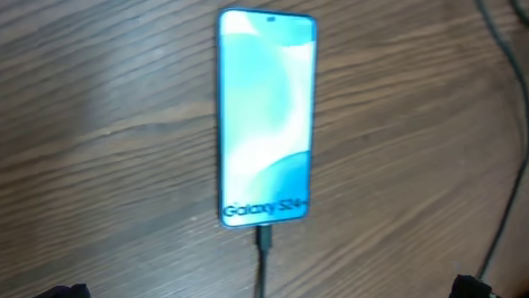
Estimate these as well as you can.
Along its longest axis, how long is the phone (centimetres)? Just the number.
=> 15.6
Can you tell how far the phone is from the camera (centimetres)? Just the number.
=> 27.2
